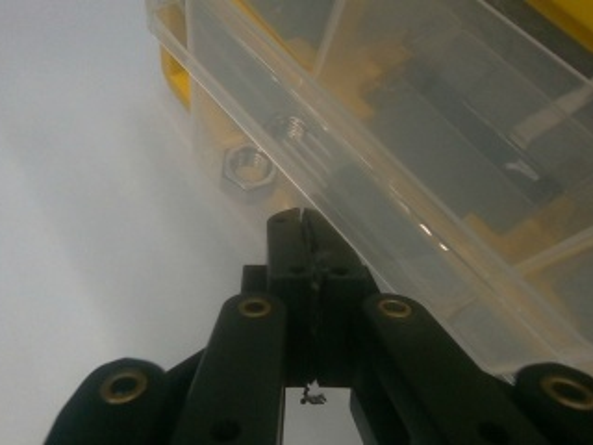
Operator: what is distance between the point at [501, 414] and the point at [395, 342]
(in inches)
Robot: 0.7 in
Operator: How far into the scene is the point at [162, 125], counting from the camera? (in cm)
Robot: It's roughly 30.8 cm from the lens.
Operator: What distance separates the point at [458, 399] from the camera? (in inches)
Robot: 2.2 in.
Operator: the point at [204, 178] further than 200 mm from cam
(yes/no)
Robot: yes
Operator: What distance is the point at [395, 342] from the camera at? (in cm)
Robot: Approximately 6.8 cm.
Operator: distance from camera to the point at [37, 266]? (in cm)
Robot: It's 24.1 cm away.
